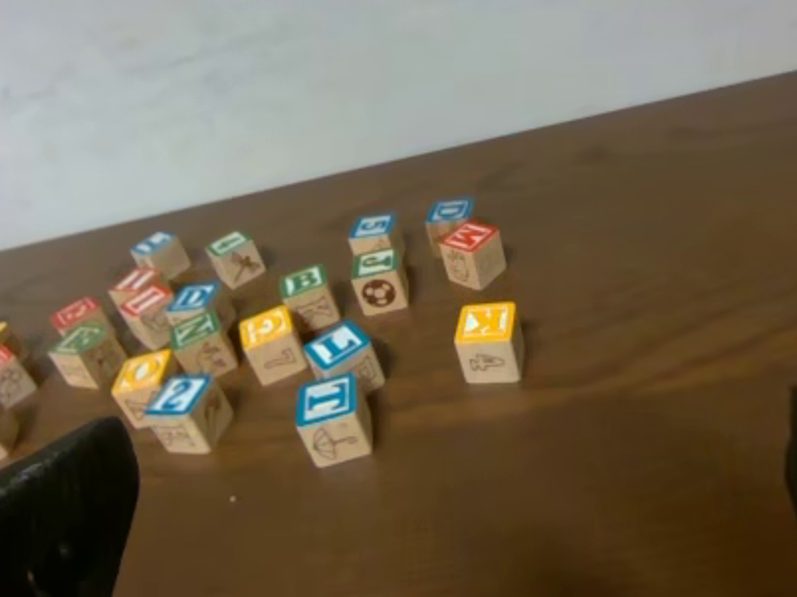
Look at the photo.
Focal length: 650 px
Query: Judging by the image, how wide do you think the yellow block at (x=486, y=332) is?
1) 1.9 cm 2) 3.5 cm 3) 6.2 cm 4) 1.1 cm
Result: 2
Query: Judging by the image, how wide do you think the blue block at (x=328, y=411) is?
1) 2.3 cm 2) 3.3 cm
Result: 2
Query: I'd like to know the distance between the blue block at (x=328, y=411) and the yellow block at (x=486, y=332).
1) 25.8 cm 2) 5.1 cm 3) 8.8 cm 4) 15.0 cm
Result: 3
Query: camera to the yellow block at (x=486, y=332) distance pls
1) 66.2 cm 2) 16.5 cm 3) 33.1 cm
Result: 3
